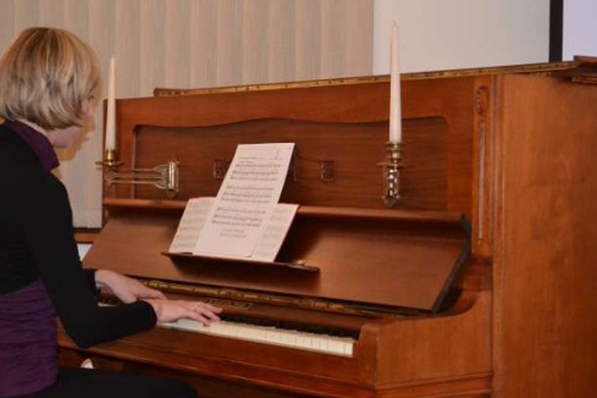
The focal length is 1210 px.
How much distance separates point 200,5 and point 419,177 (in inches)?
73.3

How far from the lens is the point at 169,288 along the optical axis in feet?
10.2

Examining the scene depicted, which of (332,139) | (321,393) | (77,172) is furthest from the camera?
(77,172)

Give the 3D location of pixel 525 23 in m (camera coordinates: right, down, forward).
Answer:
(0.83, -0.64, 4.46)

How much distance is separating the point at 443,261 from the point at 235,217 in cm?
64

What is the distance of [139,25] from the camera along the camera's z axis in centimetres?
429

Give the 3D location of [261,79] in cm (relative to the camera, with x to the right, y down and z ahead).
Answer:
(-13, -43, 442)

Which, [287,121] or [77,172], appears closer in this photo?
[287,121]

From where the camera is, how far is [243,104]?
313cm

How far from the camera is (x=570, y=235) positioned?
107 inches

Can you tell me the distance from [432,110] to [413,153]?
125 millimetres

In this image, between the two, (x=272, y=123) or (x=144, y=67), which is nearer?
(x=272, y=123)

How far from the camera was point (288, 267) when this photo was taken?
2871 mm

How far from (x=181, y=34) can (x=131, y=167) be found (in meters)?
1.00

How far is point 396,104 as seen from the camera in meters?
2.61

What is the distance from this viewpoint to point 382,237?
276 centimetres

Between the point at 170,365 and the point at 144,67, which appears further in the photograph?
the point at 144,67

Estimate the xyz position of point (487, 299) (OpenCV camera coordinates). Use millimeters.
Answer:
(398, 212, 2544)

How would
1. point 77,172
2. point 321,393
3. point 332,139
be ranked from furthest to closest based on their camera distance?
point 77,172
point 332,139
point 321,393

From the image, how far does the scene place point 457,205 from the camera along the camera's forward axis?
8.54 feet

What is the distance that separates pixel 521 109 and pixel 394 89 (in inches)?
10.8

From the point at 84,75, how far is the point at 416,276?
0.83 m

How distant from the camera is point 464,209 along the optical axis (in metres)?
2.58
